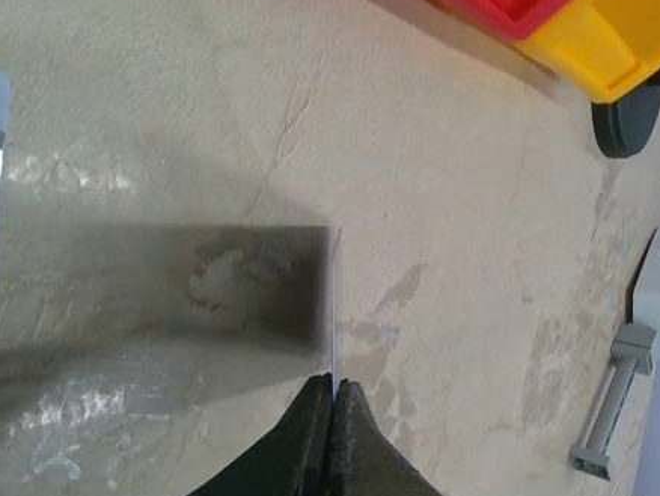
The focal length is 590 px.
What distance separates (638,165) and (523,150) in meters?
0.22

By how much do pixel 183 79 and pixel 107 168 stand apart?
32mm

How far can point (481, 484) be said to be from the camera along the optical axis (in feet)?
1.10

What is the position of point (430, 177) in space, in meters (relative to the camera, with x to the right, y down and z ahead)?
(0.043, -0.030, 0.251)

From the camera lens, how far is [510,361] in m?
0.34

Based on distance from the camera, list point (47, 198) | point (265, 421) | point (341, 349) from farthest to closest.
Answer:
point (341, 349) > point (265, 421) > point (47, 198)

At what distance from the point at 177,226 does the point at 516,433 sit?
0.29m

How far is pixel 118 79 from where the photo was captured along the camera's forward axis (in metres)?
0.15

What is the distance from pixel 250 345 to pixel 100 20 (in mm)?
99

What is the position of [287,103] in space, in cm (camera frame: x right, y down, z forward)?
(-1.3, -4.5, 18.8)

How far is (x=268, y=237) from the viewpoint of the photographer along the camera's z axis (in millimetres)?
189

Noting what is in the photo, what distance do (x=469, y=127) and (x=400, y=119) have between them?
2.10 inches

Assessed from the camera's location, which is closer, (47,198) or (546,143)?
(47,198)

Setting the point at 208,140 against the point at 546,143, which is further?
the point at 546,143

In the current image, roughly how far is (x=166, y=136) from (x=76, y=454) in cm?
8.5

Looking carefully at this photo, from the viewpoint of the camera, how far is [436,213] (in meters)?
0.26

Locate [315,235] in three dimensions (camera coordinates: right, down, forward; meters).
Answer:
(-0.005, -0.004, 0.204)

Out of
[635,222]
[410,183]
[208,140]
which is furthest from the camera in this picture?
[635,222]

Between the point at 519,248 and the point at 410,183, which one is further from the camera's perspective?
the point at 519,248

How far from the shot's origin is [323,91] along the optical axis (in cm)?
19.8

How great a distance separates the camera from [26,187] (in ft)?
0.44

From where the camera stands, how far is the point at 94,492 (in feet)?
0.51

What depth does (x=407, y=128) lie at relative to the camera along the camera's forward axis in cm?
23.5
